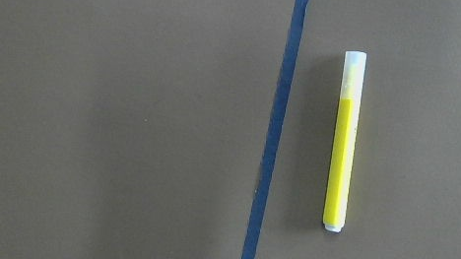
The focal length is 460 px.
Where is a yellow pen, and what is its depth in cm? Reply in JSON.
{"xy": [334, 214], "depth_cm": 32.9}
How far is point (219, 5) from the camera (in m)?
0.347
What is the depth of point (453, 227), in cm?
34.0
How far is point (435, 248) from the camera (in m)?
0.340
